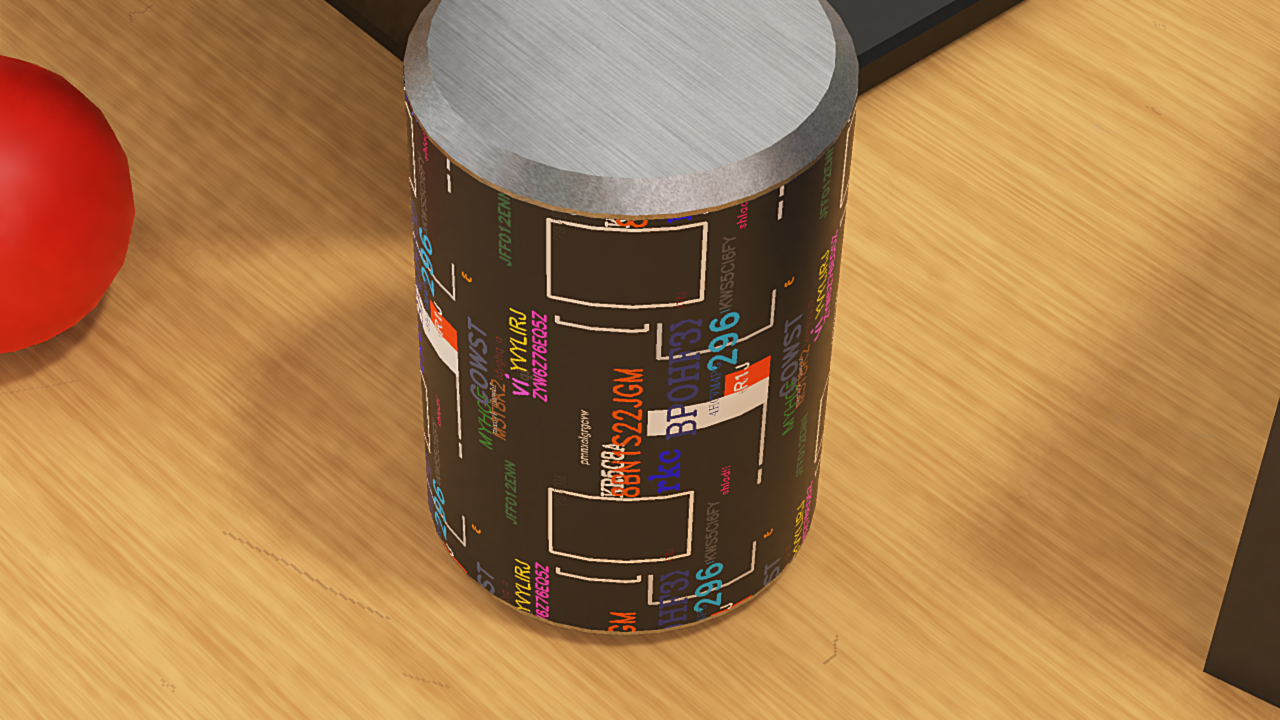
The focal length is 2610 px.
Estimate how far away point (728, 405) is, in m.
0.435
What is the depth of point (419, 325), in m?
0.456
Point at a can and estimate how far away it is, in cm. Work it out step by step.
Position in the image: (626, 294)
Opposite edges: (417, 317), (834, 317)
Apparent span = 834 − 417 = 417 px
True span ≈ 7.1 cm
Distance = focal length × true span / apparent span = 2610 × 7.1 / 417 = 44.4 cm
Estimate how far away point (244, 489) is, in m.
0.500
